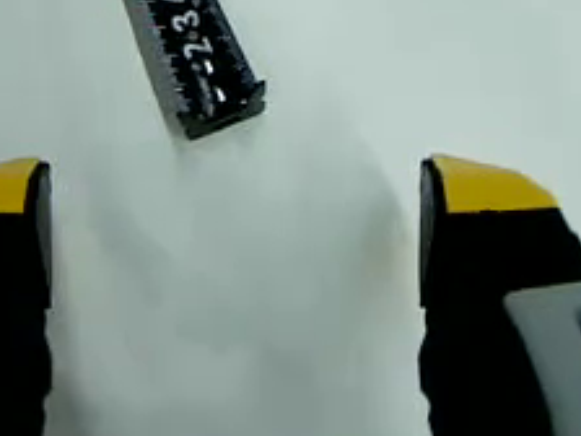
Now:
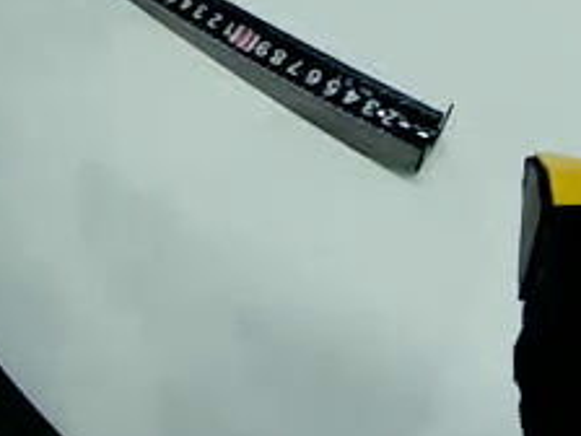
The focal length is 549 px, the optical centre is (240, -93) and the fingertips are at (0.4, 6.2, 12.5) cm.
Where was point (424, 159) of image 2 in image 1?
[209, 132]
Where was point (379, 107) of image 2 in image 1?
[195, 28]
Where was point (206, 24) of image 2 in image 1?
out of view
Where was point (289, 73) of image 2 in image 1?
out of view
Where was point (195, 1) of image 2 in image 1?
out of view
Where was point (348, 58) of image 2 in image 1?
out of view
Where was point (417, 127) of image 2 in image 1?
[217, 81]
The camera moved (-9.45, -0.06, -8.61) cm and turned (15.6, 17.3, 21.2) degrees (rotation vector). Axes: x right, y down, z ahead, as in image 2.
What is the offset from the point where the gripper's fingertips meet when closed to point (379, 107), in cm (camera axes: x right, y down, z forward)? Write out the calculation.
Same point in image 1: (195, 28)
Lens distortion: noticeable, but triangulation still works here
Without the rotation = (195, 28) rotated by (-15.6, -17.3, -21.2) degrees = (95, 255)
Disparity in x = 95 - 379 = -284 px
Pixels from centre = 95 - 240 = -145 px
Depth = (focal length * move right - pixels from centre * move ahead) / disparity = (549 * (-9.45) - (-145) * (-8.61)) / (-284) = (-5188.05 - 1248.45) / (-284) = -6436.5 / (-284) = 22.7 cm
Right of the camera ~ 6.2 cm
Down from the camera ~ 8.9 cm
From the fingertips = (right, down, depth) - fingertips = (6.2, 8.9, 22.7) - (0.4, 6.2, 12.5) = (5.8, 2.7, 10.2) cm
Between the fingers? no
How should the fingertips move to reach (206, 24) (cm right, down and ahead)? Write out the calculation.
Same point in image 1: out of view, so can't triangulate
Estimated depth ~ 27.0 cm
Right of the camera = (x - centre x) * depth / focal length = (206 - 240) * 27.0 / 549 = -1.7 cm
Down from the camera = (y - centre y) * depth / focal length = (24 - (-93)) * 27.0 / 549 = 5.8 cm
From the fingertips = (right, down, depth) - fingertips = (-1.7, 5.8, 27.0) - (0.4, 6.2, 12.5) = (-2.1, -0.4, 14.5) cm
Between the fingers? no
